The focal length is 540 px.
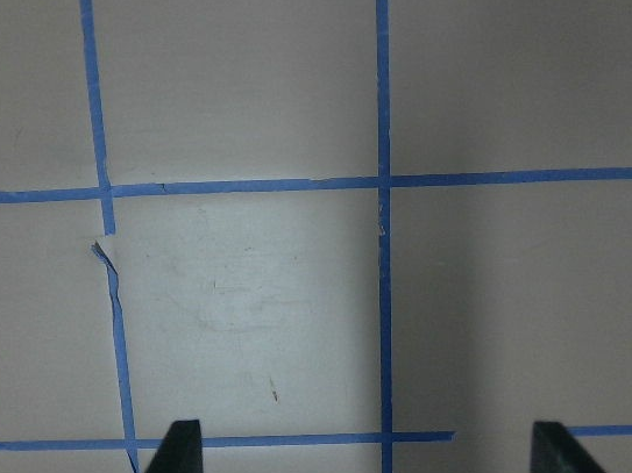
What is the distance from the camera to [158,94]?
454mm

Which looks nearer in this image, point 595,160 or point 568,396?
point 595,160

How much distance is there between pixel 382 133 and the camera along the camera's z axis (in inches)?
17.98

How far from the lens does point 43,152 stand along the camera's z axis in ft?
1.52

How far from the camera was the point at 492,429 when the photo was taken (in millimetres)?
502

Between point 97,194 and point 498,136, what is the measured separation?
34.8 centimetres

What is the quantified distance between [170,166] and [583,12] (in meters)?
0.36

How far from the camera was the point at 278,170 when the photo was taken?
464 mm

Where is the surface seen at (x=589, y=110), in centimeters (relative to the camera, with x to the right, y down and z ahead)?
(22.9, -10.6, 45.1)

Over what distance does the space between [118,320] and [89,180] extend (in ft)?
0.42

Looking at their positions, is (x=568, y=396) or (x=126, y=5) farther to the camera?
(x=568, y=396)

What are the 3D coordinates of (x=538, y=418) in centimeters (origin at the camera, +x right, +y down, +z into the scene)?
(20.7, 17.0, 49.9)

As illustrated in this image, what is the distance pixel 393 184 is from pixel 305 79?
0.378 feet

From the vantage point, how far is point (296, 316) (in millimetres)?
486

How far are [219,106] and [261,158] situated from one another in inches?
2.18

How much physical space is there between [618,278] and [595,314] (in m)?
0.04

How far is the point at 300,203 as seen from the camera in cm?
46.8

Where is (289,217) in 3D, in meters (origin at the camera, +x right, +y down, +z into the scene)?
(-0.023, -0.016, 0.471)

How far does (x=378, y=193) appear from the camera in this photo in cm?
46.6

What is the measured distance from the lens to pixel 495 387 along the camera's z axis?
0.49m

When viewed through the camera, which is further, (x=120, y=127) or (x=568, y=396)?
(x=568, y=396)
